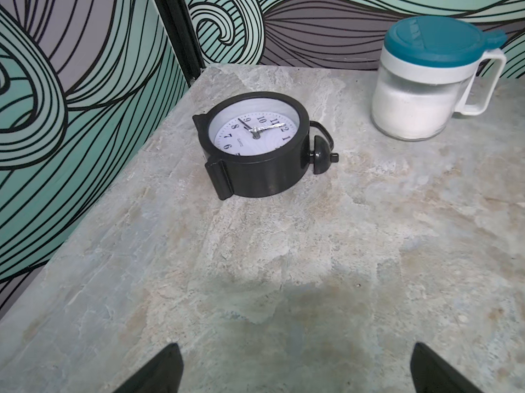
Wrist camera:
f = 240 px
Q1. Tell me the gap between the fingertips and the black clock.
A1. 7.3 in

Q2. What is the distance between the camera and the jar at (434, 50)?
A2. 7.9 in

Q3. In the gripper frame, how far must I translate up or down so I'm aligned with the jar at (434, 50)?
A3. Up: 4.5 in

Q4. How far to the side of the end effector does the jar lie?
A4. Right: 4.7 in

